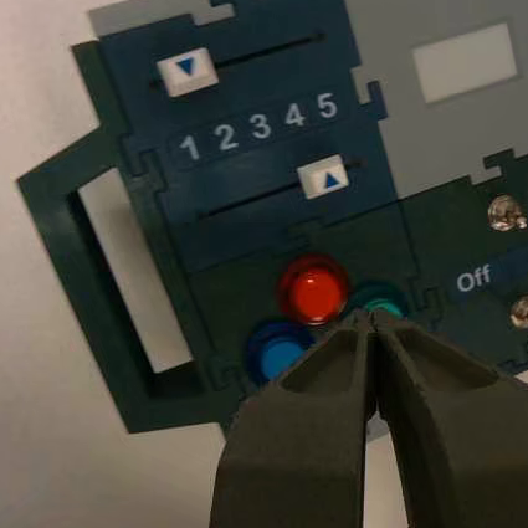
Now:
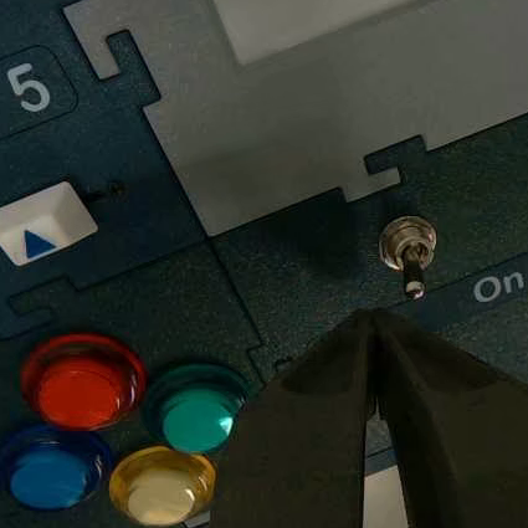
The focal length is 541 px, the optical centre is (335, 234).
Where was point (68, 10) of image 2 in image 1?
[353, 69]
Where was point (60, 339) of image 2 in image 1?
[308, 258]
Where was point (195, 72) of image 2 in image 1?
[405, 105]
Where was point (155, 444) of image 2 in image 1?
hidden
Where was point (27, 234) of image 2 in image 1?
[328, 174]
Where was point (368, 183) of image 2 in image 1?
[484, 174]
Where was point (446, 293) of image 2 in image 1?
[524, 250]
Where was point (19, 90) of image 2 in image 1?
[322, 105]
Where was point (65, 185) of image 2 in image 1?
[337, 156]
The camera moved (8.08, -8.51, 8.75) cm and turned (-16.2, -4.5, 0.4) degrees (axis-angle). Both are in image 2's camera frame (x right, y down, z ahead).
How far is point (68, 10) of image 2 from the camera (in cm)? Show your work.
Same point in image 1: (353, 69)
Lens distortion: small
Corrected for the turn = (353, 69) rotated by (16.2, 4.5, -0.4) degrees = (400, -122)
Parallax in x = 400 − 68 = 332 px
Pixels from centre = 400 − 335 = 65 px
Depth = (focal length × move right − pixels from centre × move ahead) / parallax = (541 × 8.08 − 65 × 8.75) / 332 = (4371.28 − 568.75) / 332 = 3802.53 / 332 = 11.5 cm
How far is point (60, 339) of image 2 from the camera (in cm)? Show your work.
Same point in image 1: (308, 258)
Lens distortion: small
Corrected for the turn = (308, 258) rotated by (16.2, 4.5, -0.4) degrees = (350, 103)
Parallax in x = 350 − 60 = 290 px
Pixels from centre = 350 − 335 = 15 px
Depth = (focal length × move right − pixels from centre × move ahead) / parallax = (541 × 8.08 − 15 × 8.75) / 290 = (4371.28 − 131.25) / 290 = 4240.03 / 290 = 14.6 cm
